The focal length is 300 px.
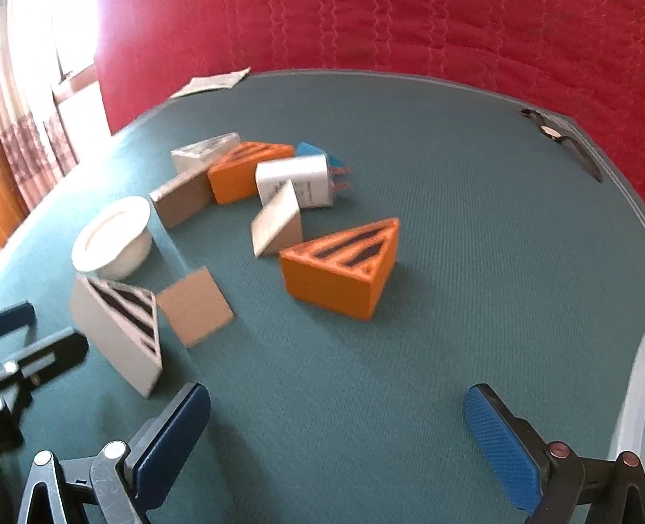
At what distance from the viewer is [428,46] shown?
0.42 m

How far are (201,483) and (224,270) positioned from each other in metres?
0.11

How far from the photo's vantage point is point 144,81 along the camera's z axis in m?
0.60

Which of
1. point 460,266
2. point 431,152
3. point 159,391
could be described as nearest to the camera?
point 159,391

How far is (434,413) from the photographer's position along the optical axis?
10.3 centimetres

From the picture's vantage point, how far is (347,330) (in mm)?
133

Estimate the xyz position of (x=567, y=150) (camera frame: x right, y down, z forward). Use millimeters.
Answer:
(309, -157, 276)

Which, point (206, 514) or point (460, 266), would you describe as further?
point (460, 266)

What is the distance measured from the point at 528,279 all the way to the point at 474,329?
0.06 meters

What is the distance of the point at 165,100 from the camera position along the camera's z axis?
0.48 m

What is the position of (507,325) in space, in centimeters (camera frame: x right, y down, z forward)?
(9.1, 2.9, 12.7)

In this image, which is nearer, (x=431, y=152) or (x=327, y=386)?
(x=327, y=386)

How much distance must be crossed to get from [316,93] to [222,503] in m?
0.44

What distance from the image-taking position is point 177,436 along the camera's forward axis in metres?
0.08

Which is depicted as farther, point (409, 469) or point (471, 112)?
point (471, 112)

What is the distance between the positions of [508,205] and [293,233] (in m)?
0.16

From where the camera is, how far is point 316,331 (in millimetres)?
134

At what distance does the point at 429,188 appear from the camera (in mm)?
206

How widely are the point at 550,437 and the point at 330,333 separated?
11.3 cm

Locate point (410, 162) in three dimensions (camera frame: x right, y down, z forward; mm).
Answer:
(71, -84, 233)

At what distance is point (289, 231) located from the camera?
0.16 meters

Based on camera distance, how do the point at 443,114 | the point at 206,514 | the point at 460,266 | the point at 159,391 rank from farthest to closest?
the point at 443,114
the point at 460,266
the point at 159,391
the point at 206,514

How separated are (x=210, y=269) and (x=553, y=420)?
0.19m
